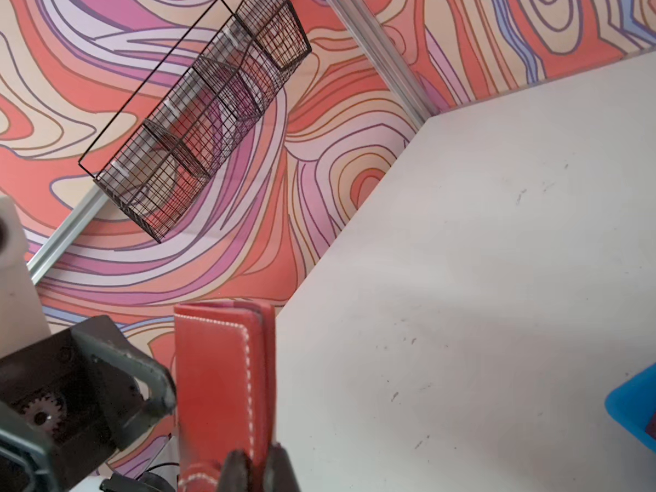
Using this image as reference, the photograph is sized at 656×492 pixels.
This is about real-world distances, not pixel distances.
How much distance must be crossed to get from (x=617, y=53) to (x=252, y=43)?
0.507 m

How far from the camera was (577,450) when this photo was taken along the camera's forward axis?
28.6 cm

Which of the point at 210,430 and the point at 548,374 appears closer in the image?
the point at 210,430

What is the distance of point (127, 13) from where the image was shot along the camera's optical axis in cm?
56.0

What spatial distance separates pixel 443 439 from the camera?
0.342 m

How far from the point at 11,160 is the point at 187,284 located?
1.125 feet

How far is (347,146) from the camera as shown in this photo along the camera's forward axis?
2.570 ft

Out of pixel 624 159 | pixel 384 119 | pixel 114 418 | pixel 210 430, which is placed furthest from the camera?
pixel 384 119

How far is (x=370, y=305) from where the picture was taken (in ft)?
1.735

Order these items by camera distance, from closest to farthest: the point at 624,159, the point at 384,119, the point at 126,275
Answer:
the point at 624,159 → the point at 126,275 → the point at 384,119

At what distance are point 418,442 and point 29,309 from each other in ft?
1.083

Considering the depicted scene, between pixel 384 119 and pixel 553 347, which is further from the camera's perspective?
pixel 384 119

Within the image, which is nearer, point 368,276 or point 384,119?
point 368,276

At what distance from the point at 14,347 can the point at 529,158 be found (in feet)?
1.850

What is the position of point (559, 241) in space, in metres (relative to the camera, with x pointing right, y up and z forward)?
(0.214, 0.003, 0.413)

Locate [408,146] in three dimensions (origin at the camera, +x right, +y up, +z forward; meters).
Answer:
(0.146, 0.184, 0.789)

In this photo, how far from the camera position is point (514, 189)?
1.660 ft

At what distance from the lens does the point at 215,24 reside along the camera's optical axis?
2.065 ft

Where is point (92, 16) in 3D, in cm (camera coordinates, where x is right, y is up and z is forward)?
(-37.9, 34.8, 53.6)

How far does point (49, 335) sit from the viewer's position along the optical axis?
0.557 ft

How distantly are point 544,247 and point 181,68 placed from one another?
575mm

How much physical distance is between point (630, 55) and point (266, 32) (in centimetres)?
49.9

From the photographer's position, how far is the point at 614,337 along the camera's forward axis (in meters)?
0.324
